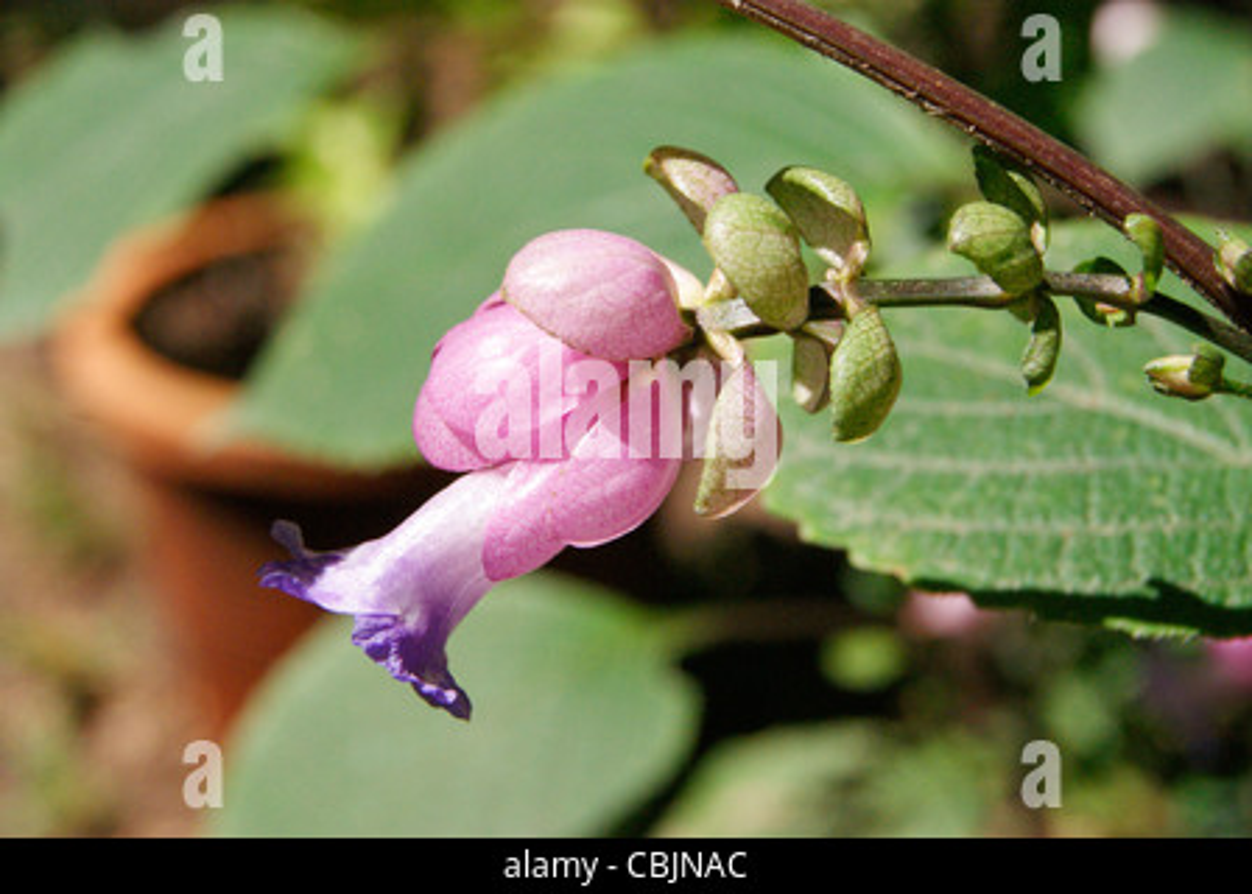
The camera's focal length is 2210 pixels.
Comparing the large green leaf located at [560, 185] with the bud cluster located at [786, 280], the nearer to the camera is the bud cluster.
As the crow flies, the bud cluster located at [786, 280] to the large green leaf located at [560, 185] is 15.5 cm.
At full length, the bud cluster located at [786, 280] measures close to 2.6 cm.
